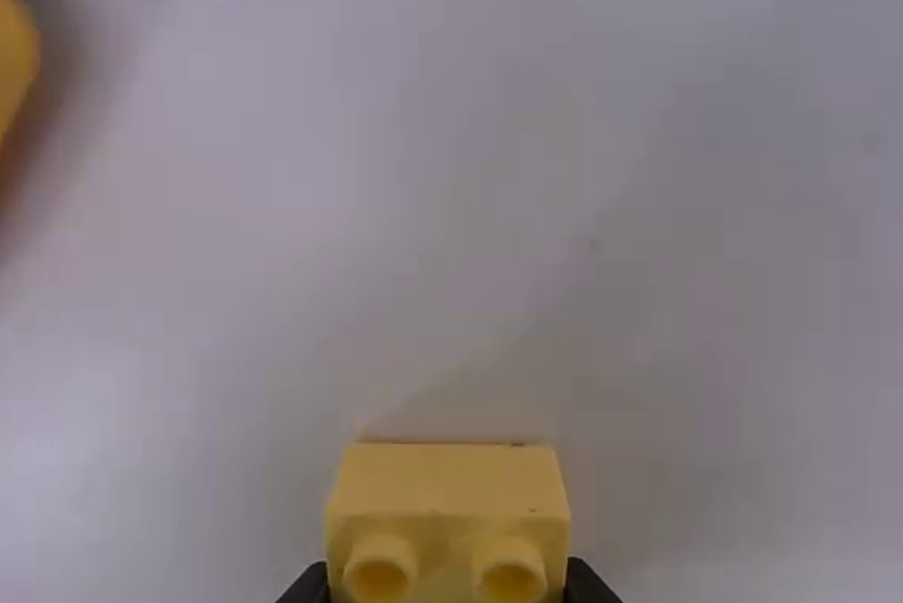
Aligning the claw with the yellow block at (447, 591) in the gripper's frame takes 0.000 m to the left and 0.012 m up.
The camera sees the yellow block at (447, 591) at a depth of 0.081 m.
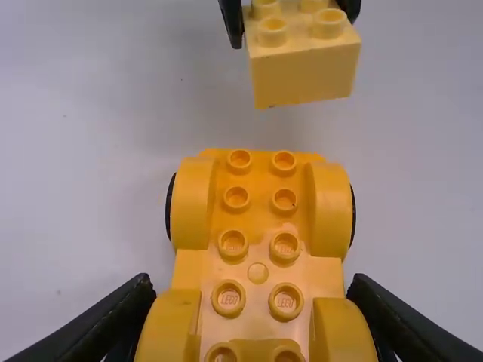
Aligning the claw with the pale yellow block in the gripper's frame takes 0.016 m to the right and 0.063 m up.
The camera sees the pale yellow block at a depth of 0.087 m.
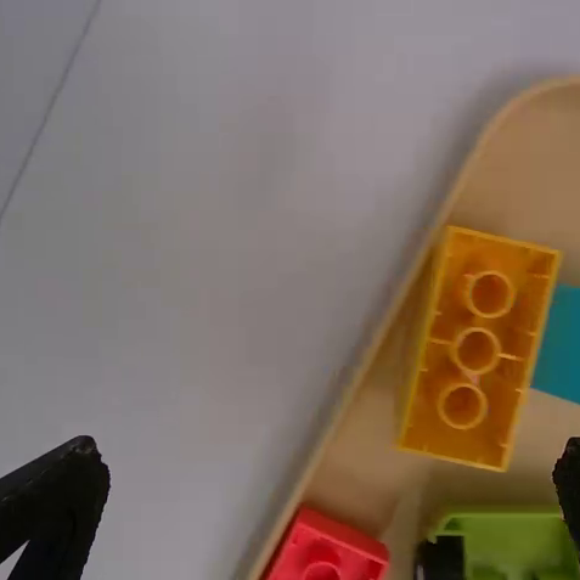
The camera sees the orange block at a depth of 0.138 m.
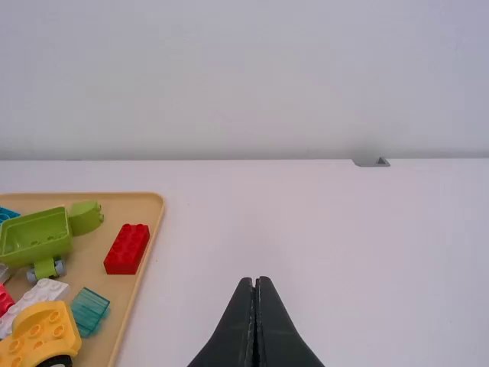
The camera sees the white studded brick at (46, 293) at a depth of 0.297 m.
